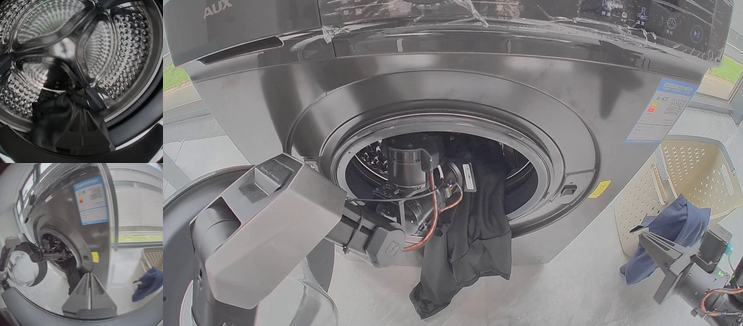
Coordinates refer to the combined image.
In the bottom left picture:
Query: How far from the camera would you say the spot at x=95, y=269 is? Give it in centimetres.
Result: 25.3 centimetres
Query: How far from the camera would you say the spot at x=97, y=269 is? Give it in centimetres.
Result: 24.7 centimetres
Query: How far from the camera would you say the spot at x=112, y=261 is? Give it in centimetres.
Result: 68.8 centimetres
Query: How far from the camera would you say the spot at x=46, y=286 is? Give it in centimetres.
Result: 61.1 centimetres
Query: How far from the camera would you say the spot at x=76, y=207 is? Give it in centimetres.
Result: 13.5 centimetres
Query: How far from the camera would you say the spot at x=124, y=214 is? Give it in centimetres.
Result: 61.2 centimetres
